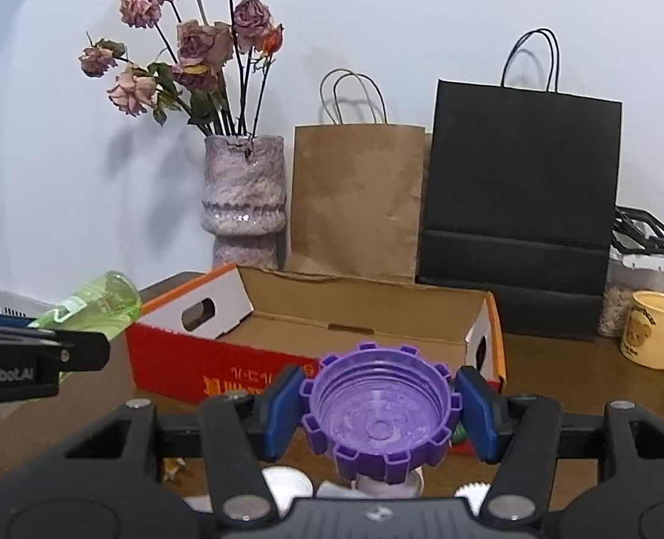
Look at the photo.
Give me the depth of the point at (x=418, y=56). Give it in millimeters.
631 millimeters.

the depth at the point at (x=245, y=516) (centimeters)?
5.5 centimeters.

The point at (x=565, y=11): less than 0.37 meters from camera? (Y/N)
N.

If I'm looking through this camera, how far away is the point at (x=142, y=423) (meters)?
0.082 meters.

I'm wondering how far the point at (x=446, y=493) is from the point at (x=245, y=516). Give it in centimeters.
26.4 centimeters.

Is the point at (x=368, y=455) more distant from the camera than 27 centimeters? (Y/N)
N.

